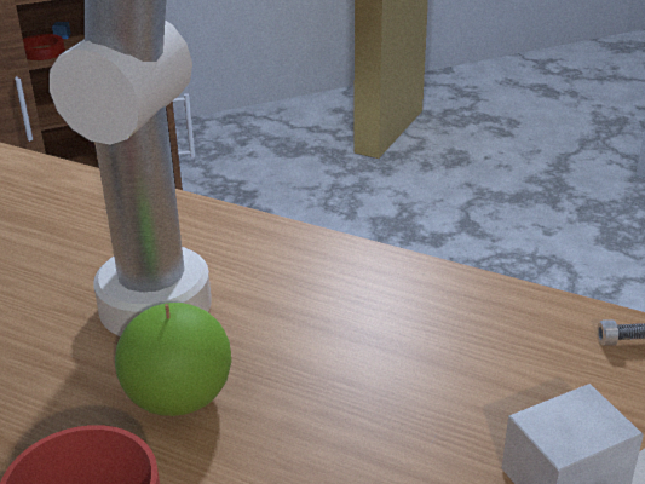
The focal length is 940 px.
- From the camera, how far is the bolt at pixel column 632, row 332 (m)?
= 0.680
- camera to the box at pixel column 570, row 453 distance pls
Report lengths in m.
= 0.538
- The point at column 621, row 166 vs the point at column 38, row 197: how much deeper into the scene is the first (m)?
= 1.766
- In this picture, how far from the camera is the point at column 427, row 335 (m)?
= 0.701
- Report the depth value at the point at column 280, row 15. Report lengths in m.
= 2.867
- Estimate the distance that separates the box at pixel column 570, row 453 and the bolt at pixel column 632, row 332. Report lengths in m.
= 0.173
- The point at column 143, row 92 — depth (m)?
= 0.590
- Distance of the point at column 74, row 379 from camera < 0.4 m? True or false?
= False
